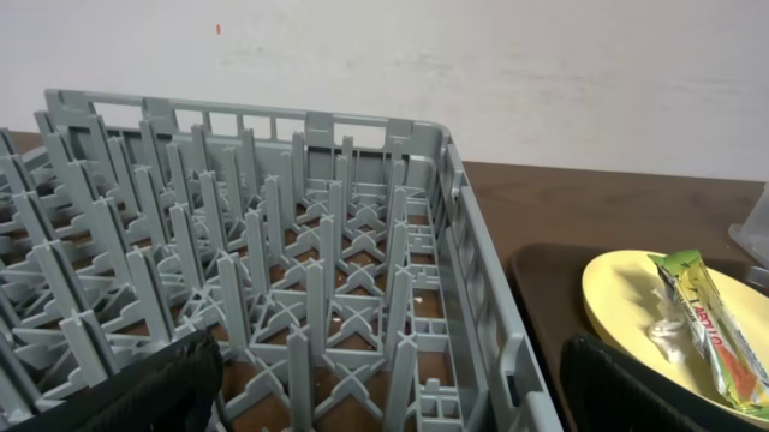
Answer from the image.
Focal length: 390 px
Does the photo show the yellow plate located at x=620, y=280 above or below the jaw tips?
above
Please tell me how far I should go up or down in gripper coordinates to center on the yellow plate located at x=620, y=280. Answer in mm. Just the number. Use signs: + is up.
-148
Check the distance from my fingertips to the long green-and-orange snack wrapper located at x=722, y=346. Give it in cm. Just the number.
31.8
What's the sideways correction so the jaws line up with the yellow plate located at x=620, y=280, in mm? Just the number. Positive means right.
226
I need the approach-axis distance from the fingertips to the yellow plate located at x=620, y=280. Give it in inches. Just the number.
9.5
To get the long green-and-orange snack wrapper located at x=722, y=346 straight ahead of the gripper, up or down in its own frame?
down
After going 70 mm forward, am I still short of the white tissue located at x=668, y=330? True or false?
true
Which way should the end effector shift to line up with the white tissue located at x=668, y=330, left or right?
right
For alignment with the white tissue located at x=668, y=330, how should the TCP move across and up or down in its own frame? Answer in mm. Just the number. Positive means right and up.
230, -150
